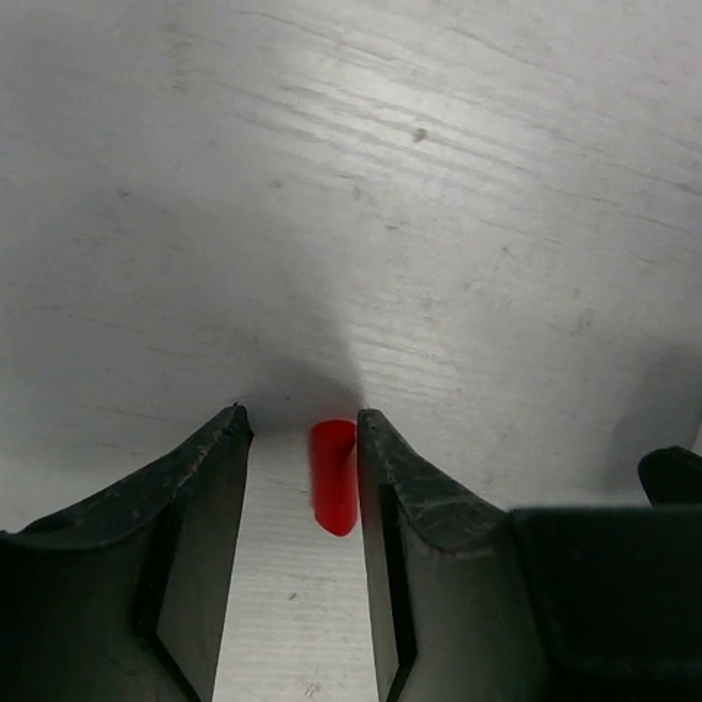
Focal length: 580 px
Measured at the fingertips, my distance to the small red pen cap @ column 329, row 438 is 1.1 centimetres.
